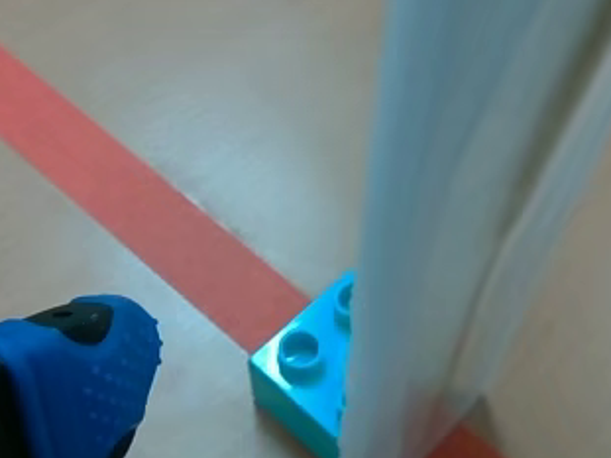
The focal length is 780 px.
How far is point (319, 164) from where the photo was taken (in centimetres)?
19.3

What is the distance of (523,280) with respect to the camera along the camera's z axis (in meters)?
0.177

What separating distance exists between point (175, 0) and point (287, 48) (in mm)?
34

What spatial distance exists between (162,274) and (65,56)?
0.228 ft

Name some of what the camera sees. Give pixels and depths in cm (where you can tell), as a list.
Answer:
- card (535, 103)
- small teal brick (313, 378): 14.1 cm

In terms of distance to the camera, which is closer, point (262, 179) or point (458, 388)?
point (458, 388)

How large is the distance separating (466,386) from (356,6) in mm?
119

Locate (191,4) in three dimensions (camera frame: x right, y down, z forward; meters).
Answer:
(-0.030, -0.061, 0.221)

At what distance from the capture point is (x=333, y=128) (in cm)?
20.0

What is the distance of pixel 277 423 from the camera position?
0.519ft

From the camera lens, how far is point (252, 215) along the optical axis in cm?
18.5

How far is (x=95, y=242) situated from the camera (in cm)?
18.1

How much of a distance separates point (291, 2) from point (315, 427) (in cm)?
12.8

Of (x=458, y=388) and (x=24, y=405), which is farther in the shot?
(x=458, y=388)

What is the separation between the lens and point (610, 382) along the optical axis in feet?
0.537

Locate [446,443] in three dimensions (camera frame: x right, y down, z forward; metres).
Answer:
(0.029, 0.045, 0.157)

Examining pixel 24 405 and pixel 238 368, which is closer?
pixel 24 405

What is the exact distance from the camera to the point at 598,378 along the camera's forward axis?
164 mm
